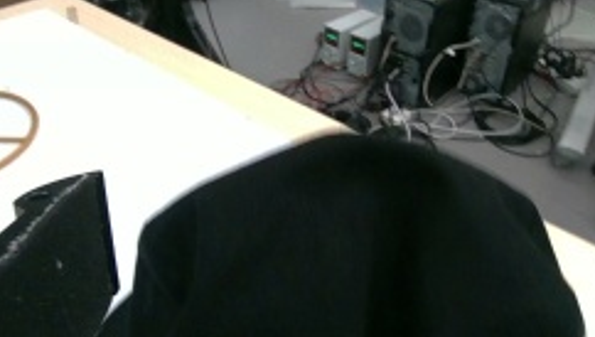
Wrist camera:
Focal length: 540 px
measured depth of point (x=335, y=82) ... 1848 mm
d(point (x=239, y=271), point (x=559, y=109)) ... 1812 mm
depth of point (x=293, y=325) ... 153 mm
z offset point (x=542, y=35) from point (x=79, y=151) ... 1291 mm
